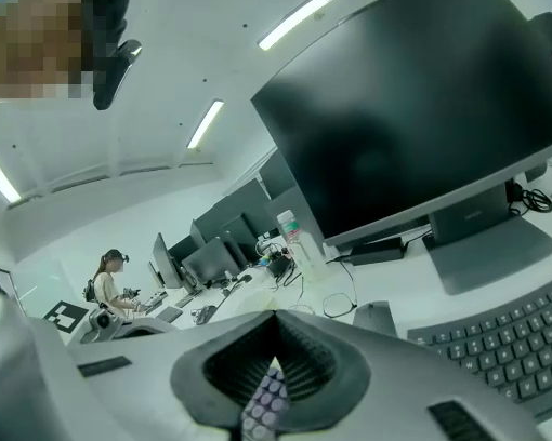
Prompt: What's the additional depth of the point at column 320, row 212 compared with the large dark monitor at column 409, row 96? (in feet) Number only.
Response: 0.4

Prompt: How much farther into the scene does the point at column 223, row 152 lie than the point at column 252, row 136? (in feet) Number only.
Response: 2.1

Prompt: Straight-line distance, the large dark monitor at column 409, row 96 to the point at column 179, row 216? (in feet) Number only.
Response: 13.0

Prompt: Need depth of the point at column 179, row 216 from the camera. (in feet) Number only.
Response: 11.0

